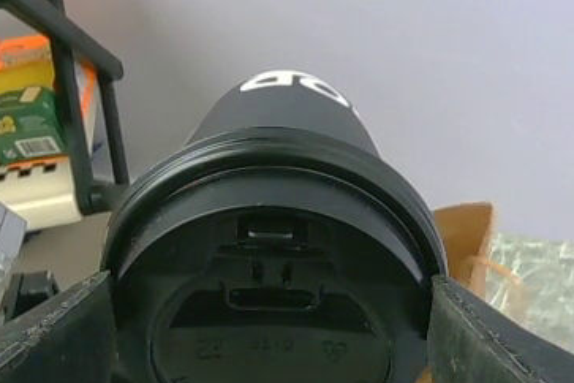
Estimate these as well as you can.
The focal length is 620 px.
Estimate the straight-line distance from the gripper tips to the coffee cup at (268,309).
Around 0.6 cm.
